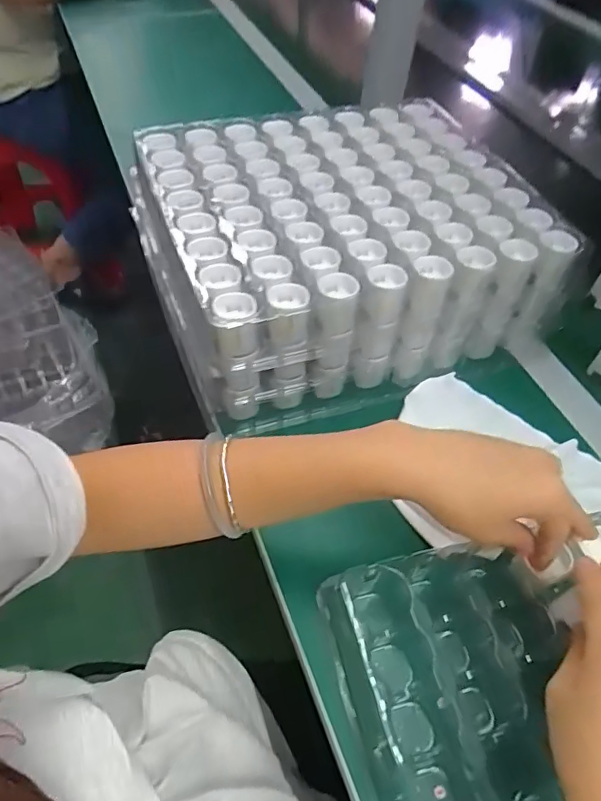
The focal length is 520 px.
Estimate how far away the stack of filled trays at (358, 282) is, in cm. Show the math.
Endpoints: (174, 328), (586, 241)
Physical size ≈ 40.5 cm
Size in the image = √((586 - 174)² + (328 - 241)²) = 421 px
Distance from the camera = focal length · physical size / size in the image = 520 · 40.5 / 421 = 50.0 cm
